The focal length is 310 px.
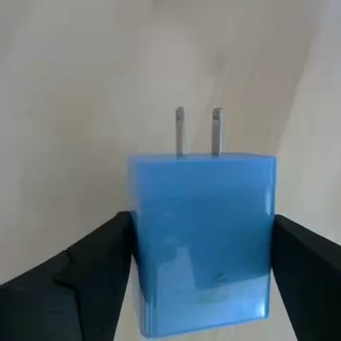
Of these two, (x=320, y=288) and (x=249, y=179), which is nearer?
(x=320, y=288)

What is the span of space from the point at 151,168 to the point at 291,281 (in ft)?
0.17

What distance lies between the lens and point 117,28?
140 mm

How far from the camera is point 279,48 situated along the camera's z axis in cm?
16.8

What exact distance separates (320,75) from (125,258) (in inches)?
6.04

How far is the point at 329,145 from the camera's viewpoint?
173 mm

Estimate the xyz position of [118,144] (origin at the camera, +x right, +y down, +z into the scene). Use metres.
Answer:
(-0.023, -0.012, 0.137)

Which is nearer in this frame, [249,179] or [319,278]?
[319,278]

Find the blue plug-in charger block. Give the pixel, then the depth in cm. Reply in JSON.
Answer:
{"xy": [203, 241], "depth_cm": 9.4}

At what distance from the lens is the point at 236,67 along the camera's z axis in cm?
15.8

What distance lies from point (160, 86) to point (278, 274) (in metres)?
0.10

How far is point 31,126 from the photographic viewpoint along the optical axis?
126mm

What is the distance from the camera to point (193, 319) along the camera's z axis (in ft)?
0.31

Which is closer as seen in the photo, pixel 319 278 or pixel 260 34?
pixel 319 278

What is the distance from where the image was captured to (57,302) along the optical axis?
0.05 metres

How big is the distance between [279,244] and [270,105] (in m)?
0.09

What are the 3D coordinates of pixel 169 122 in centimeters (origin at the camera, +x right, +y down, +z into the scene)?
(-0.1, -2.2, 14.5)

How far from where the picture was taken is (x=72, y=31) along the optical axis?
134mm
